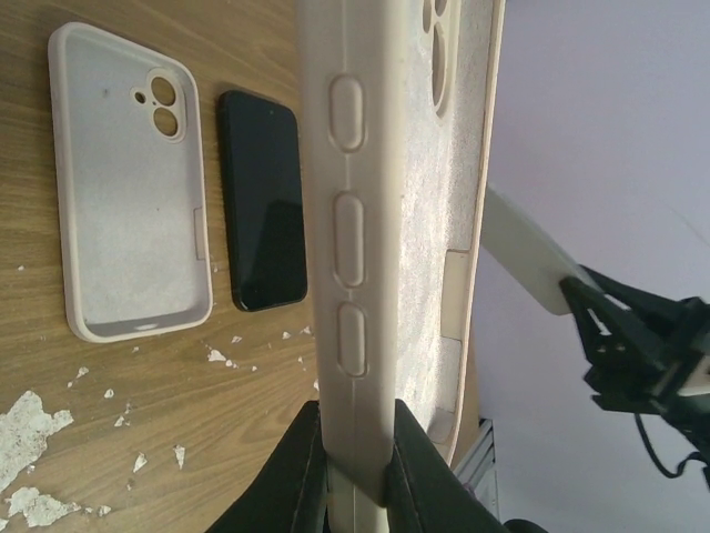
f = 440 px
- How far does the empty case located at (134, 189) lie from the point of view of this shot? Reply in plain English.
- It's about 22.6 cm away.
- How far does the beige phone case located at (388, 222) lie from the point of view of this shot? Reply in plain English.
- It's about 5.8 cm away.
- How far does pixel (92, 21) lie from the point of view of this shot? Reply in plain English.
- It's about 21.6 cm away.
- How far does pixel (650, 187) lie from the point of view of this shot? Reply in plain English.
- It's about 62.2 cm away.
